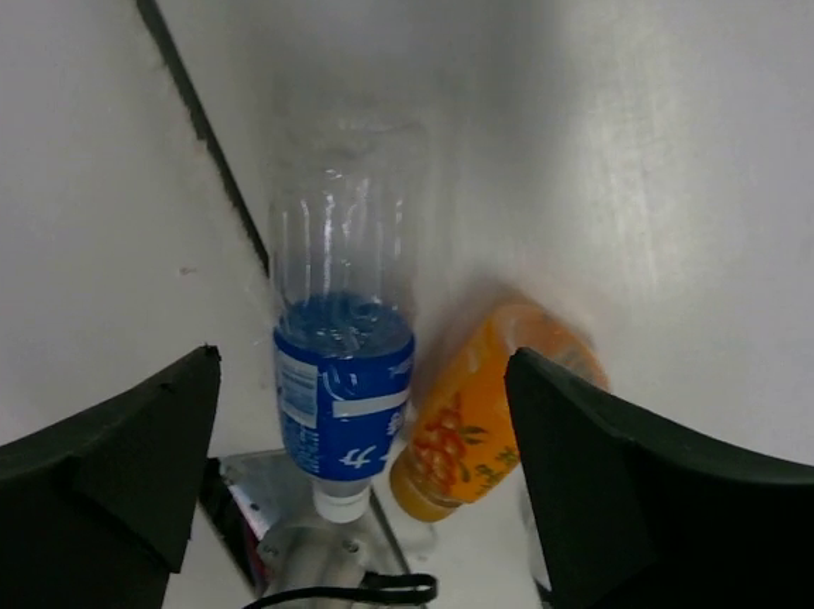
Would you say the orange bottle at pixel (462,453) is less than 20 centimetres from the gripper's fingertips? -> Yes.
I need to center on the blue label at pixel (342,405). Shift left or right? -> Left, I think.
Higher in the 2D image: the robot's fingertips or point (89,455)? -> The robot's fingertips are higher in the 2D image.
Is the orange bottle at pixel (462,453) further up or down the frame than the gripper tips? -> The orange bottle at pixel (462,453) is further down in the frame.
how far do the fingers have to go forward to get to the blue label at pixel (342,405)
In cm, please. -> 3.4 centimetres from the fingertips.
